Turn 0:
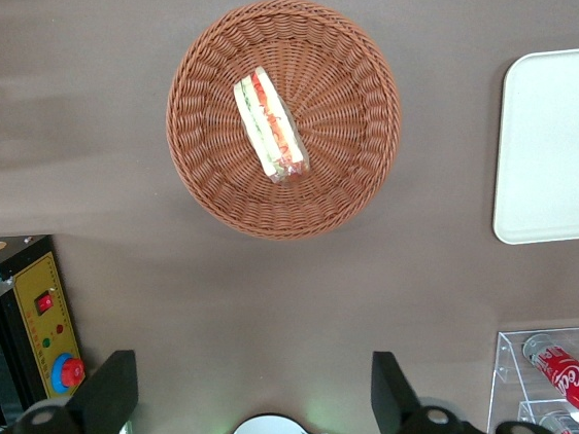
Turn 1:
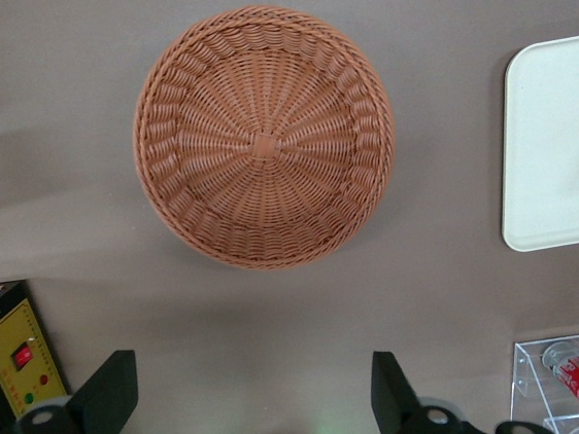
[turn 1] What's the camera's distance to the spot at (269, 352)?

60.2 cm

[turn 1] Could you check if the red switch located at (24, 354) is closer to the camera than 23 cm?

no

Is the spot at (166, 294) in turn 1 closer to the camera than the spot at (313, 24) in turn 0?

no

